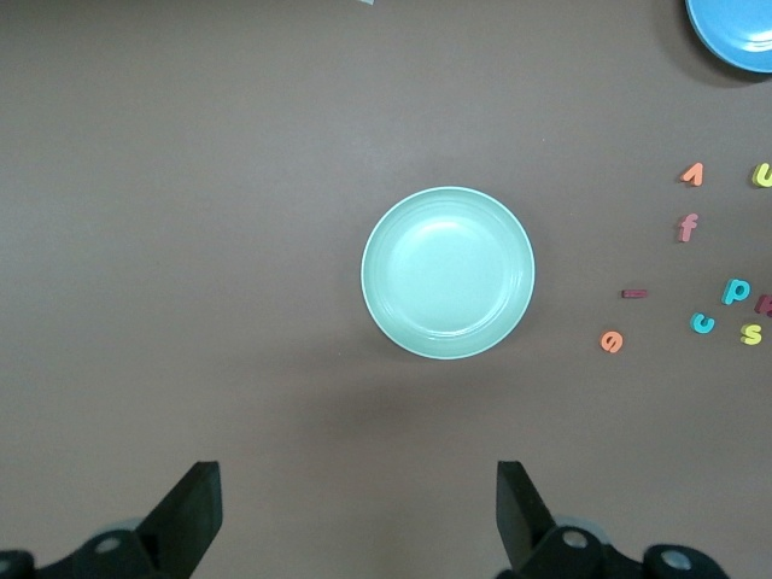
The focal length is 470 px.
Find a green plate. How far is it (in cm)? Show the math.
Location: (449, 270)
Opposite edges: (386, 334), (509, 211)
Apparent span = √((509 − 386)² + (334 − 211)²) = 174 px
Physical span ≈ 19.7 cm
Distance from the camera = focal length × physical span / apparent span = 470 × 19.7 / 174 = 53.2 cm
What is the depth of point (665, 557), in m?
0.096
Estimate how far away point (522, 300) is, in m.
0.540
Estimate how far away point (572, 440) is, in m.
0.584
